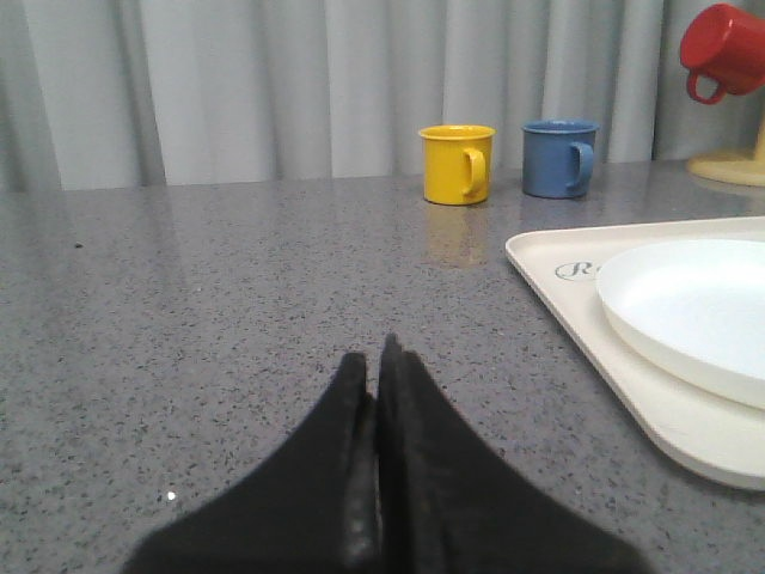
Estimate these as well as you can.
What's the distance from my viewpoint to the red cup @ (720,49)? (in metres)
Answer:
Looks like 0.584 m.
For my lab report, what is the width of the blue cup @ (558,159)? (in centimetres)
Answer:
I'd put it at 7.5 cm.
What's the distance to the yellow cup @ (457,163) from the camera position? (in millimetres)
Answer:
It's 570 mm away.
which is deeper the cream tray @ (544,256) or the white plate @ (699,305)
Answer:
The cream tray.
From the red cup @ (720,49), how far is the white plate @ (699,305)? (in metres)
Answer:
Estimated: 0.358 m.
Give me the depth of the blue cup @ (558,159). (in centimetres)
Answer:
Maybe 58.5 cm.
